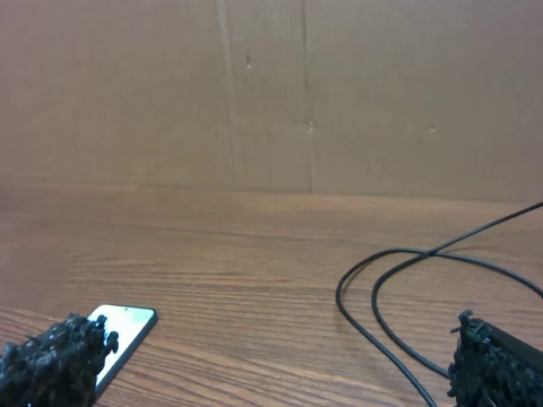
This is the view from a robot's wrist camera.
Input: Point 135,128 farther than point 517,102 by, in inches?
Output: 9.6 inches
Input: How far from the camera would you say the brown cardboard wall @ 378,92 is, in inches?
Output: 21.9 inches
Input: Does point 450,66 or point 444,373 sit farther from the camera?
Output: Point 450,66
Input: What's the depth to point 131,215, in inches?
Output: 25.4 inches
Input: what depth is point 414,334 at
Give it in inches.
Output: 13.2 inches
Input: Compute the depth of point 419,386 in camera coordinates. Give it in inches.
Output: 10.9 inches
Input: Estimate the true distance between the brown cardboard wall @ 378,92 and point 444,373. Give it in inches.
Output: 16.1 inches
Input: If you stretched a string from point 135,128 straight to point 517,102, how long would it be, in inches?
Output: 26.1 inches
